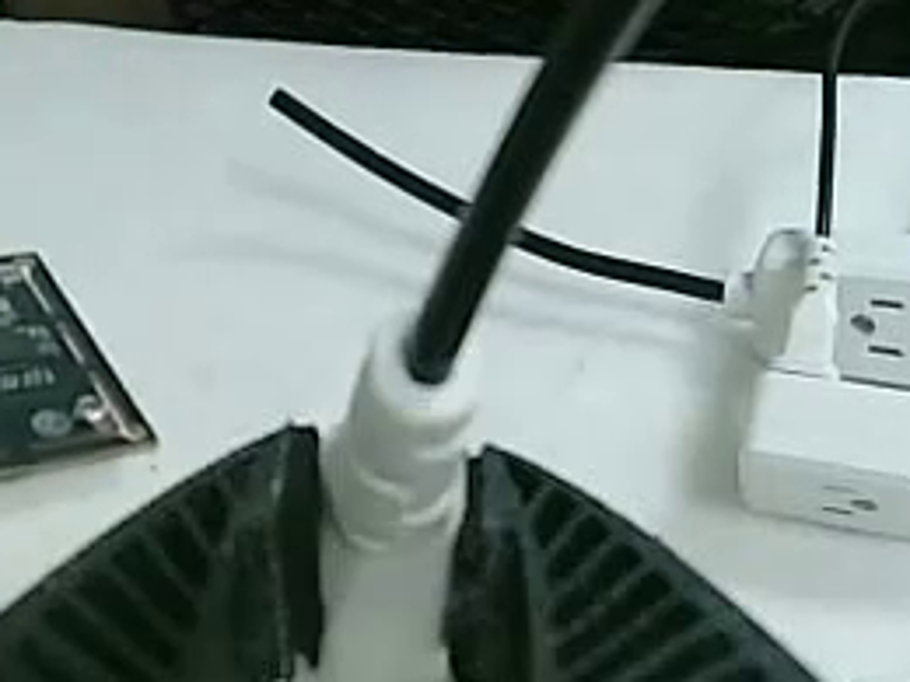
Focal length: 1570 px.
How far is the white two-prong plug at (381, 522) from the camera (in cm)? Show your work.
Actual span: about 1.1 cm
Endpoints: (322, 519), (455, 527)
Span in the image = sqrt((455 - 322)^2 + (527 - 519)^2) = 133 px
Distance = focal length * actual span / span in the image = 1570 * 1.1 / 133 = 13.0 cm
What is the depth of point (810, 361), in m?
0.314
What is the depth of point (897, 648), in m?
0.290
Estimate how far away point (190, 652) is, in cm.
10.5
